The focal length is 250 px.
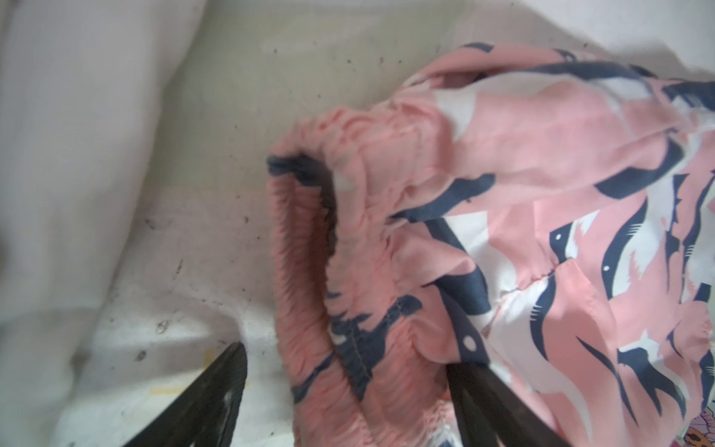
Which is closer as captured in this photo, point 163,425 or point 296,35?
point 163,425

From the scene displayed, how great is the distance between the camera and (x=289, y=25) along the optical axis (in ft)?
0.27

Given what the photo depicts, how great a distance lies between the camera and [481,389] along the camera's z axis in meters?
0.07

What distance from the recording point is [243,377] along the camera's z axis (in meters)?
0.09

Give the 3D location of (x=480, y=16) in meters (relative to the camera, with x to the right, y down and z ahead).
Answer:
(0.058, -0.081, 0.109)

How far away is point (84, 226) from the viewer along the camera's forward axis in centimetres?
6.3

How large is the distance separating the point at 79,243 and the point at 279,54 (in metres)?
0.07

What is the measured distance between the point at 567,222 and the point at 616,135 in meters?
0.08

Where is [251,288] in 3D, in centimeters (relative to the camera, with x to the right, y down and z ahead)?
(-3.7, 2.6, 9.6)

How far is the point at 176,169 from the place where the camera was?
0.08 meters

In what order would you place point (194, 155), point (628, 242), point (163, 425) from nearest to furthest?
point (163, 425) → point (194, 155) → point (628, 242)

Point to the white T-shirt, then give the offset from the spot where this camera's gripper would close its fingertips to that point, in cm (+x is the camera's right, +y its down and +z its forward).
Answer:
(69,154), offset (-6.3, -6.4, -3.7)

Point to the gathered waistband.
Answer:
(309, 270)

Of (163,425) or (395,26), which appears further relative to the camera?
(395,26)

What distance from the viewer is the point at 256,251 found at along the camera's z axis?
94 millimetres

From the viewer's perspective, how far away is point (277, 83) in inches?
3.34

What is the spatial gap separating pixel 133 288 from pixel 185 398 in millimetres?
38

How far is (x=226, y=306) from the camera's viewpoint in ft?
0.31
